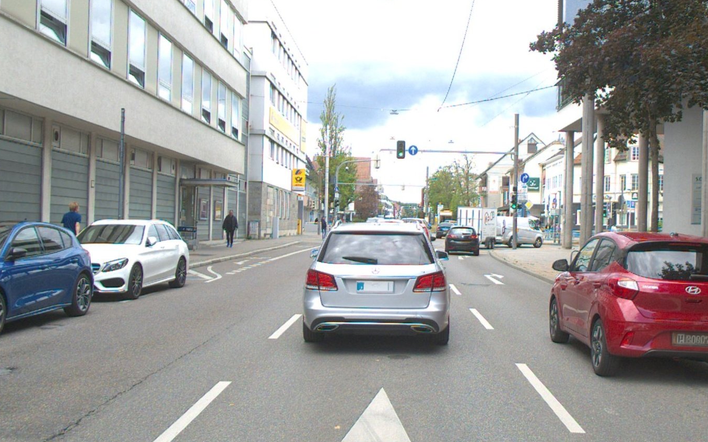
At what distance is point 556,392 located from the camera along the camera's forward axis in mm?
7655

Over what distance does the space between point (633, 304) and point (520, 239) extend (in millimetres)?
48940

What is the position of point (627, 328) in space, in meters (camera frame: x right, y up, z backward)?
(2.63, -0.99, -8.00)

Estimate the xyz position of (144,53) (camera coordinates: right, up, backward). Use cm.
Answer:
(-709, 542, -2910)

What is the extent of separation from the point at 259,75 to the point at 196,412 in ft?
159

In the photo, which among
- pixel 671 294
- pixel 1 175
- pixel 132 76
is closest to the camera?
pixel 671 294

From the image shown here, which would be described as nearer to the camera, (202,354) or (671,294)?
(671,294)

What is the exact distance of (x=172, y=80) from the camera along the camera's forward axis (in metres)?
32.5

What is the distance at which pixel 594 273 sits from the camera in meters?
9.66

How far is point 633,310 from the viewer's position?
8028mm

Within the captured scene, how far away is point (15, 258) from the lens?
1148cm

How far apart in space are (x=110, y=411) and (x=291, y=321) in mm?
6013

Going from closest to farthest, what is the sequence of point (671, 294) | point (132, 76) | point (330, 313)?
point (671, 294) → point (330, 313) → point (132, 76)

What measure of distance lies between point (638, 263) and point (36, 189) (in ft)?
59.7

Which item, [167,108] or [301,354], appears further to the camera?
[167,108]

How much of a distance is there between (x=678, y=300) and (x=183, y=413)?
4653mm

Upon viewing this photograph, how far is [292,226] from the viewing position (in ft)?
226

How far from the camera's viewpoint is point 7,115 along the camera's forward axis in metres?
20.9

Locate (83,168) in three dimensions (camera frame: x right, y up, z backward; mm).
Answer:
(-8115, 1521, -25884)

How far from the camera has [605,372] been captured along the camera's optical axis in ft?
28.6

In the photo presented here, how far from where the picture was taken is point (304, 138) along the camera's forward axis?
74815 millimetres

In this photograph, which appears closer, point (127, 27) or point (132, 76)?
point (127, 27)

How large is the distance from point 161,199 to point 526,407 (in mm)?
28889
